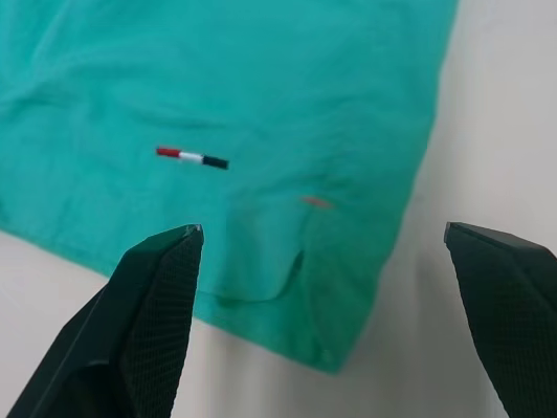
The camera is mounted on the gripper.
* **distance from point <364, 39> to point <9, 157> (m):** 0.151
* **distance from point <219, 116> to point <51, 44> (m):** 0.086
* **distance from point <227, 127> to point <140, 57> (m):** 0.048
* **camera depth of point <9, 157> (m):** 0.173
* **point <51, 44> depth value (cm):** 17.1
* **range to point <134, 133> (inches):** 6.2
